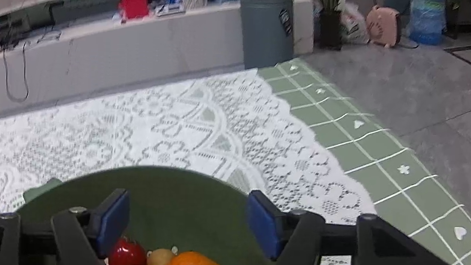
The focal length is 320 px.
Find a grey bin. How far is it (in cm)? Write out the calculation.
Position in the image: (267, 27)
Edge pixels: (241, 28), (293, 26)
Apparent span = sqrt((293 - 241)^2 + (28 - 26)^2) = 52 px
Actual span ≈ 23.9 cm
Distance = focal length * actual span / apparent span = 320 * 23.9 / 52 = 147.1 cm
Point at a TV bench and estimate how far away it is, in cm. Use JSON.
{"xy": [66, 55], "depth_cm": 149.7}
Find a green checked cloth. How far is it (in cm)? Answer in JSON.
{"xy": [387, 157], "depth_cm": 31.3}
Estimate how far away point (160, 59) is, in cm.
159.1
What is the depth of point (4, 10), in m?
1.553
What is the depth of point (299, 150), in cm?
35.3
